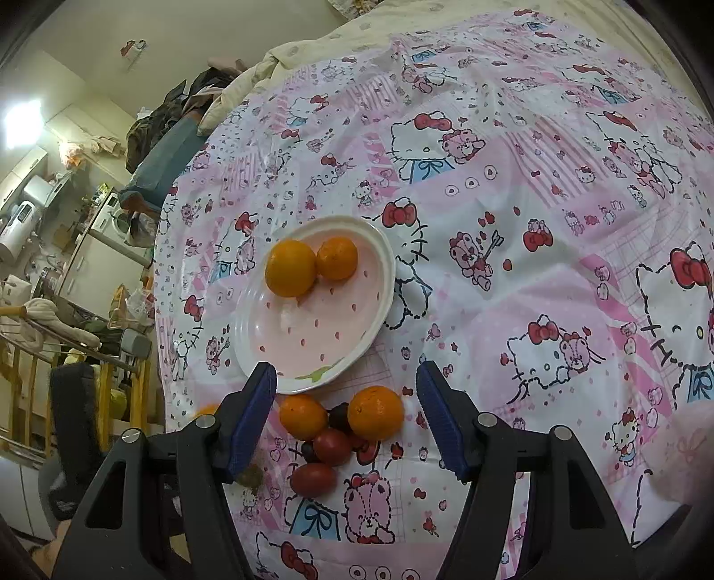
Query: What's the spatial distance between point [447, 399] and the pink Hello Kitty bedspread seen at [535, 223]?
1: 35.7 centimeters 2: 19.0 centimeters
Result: 2: 19.0 centimeters
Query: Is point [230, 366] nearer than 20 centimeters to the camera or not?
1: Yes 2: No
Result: 2: No
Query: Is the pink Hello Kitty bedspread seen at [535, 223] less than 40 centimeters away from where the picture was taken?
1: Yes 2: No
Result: 1: Yes
